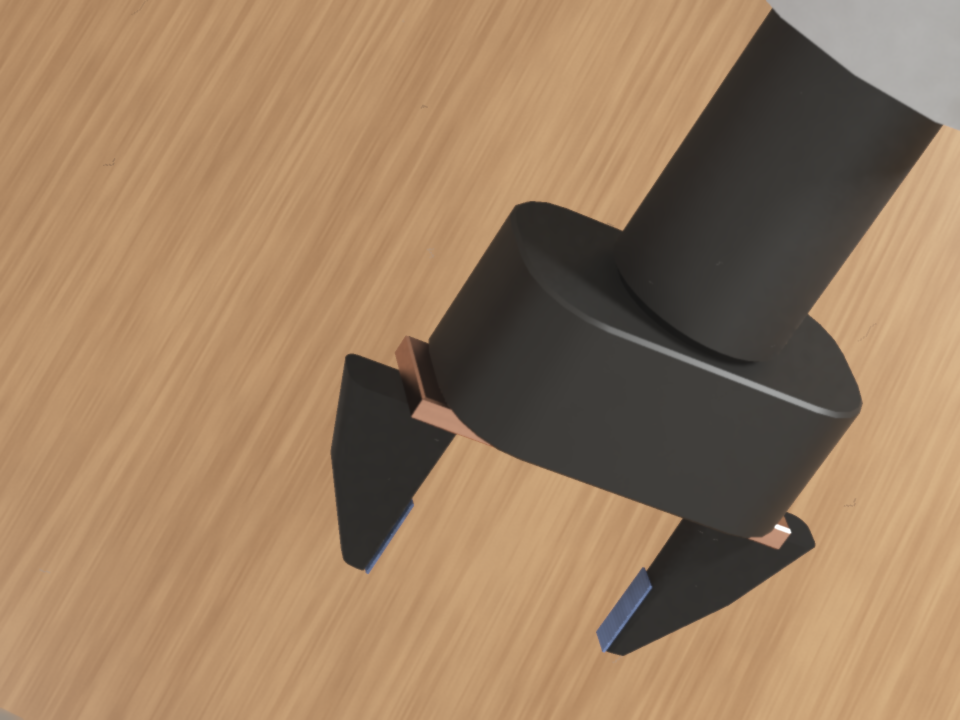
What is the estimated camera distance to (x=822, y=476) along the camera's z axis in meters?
0.868

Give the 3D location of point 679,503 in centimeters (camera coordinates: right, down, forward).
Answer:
(4.4, 3.1, 65.4)

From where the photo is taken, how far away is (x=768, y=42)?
615 millimetres

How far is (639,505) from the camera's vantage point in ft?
2.838

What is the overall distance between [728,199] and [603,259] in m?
0.039

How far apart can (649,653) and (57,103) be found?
9.78 inches

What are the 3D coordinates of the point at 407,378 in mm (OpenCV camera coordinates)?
(-16, 4, 650)

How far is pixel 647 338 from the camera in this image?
0.628m

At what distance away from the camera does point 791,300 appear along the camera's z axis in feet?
2.069

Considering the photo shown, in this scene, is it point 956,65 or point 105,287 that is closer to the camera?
point 956,65

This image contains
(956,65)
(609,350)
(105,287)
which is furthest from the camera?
(105,287)

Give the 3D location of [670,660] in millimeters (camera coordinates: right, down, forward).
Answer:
(54, 85, 848)

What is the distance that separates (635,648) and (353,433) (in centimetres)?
9.9

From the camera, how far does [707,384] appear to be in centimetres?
63.6

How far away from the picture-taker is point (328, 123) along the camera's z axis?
91.0 cm

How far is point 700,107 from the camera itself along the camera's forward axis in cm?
91.1

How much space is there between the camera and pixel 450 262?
0.893 m

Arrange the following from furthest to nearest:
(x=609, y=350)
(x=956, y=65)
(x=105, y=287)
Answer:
1. (x=105, y=287)
2. (x=609, y=350)
3. (x=956, y=65)

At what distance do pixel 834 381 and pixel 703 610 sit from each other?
7.1cm

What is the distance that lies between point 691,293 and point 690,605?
3.93 inches

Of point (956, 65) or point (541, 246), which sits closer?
point (956, 65)
